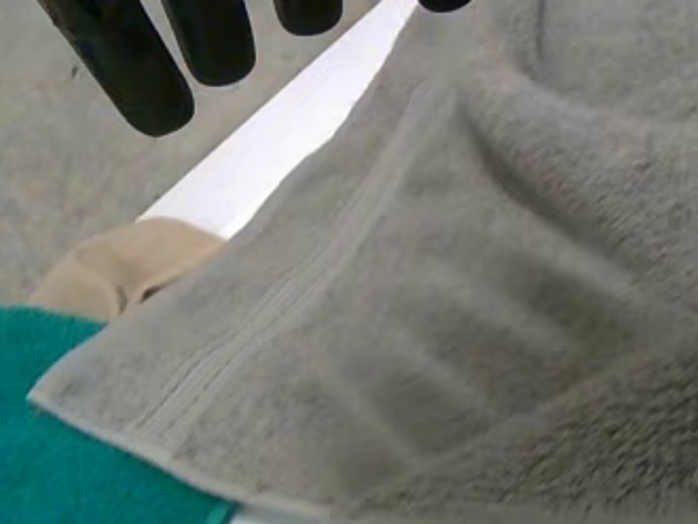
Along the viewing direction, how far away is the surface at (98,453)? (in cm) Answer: 28.8
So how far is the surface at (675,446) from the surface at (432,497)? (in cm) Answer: 6.3
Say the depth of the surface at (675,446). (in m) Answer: 0.175
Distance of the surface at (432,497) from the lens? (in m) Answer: 0.206
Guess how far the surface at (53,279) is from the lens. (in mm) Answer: 452
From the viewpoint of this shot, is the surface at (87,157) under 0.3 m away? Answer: No
